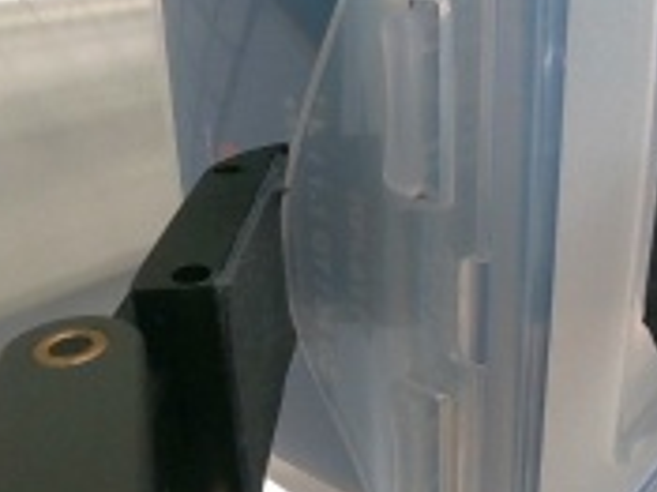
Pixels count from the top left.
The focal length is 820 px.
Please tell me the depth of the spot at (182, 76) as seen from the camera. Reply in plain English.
The depth of the spot at (182, 76) is 149 mm.
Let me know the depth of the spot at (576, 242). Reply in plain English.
The picture puts the spot at (576, 242) at a depth of 108 mm.
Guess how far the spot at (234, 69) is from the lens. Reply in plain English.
The z-distance from the camera to the spot at (234, 69) is 134 mm.
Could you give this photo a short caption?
A close-up of a black gripper part beside a clear plastic object.
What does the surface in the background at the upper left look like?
Pale, blurry and whitish-beige
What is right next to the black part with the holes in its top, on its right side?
A clear, translucent plastic piece with a curved edge is right next to it.
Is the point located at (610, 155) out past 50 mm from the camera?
yes
